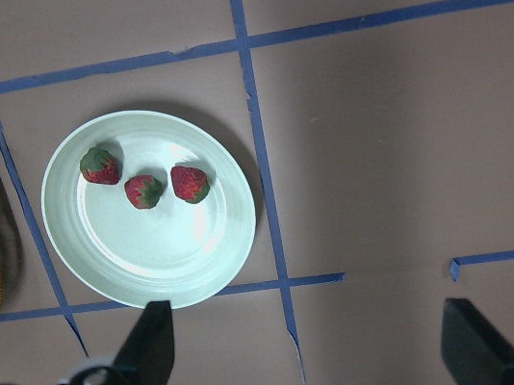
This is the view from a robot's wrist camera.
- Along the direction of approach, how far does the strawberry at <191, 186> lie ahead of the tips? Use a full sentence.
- The remaining forward travel before the fingers are even with the strawberry at <191, 186> is 235 millimetres.
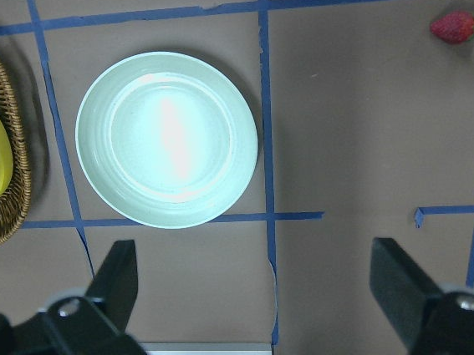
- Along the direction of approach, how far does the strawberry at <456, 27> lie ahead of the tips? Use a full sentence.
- The remaining forward travel before the fingers are even with the strawberry at <456, 27> is 232 millimetres.
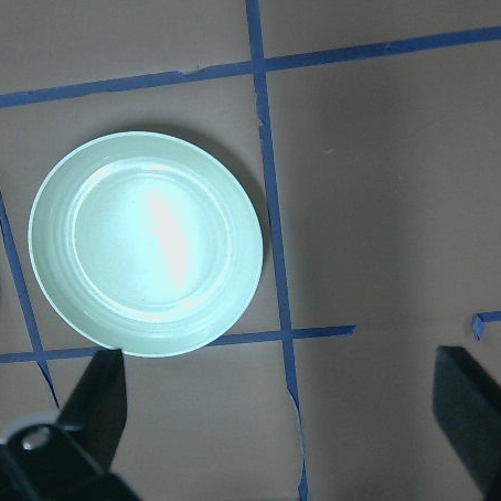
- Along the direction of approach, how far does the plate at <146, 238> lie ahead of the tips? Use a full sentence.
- The remaining forward travel before the fingers are even with the plate at <146, 238> is 285 millimetres.
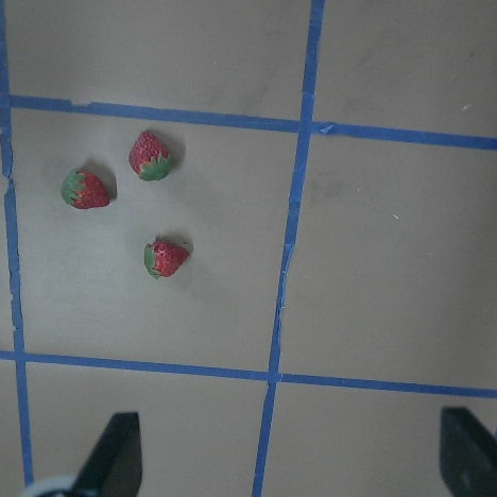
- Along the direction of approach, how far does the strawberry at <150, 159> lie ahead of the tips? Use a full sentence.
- The remaining forward travel before the fingers are even with the strawberry at <150, 159> is 231 millimetres.
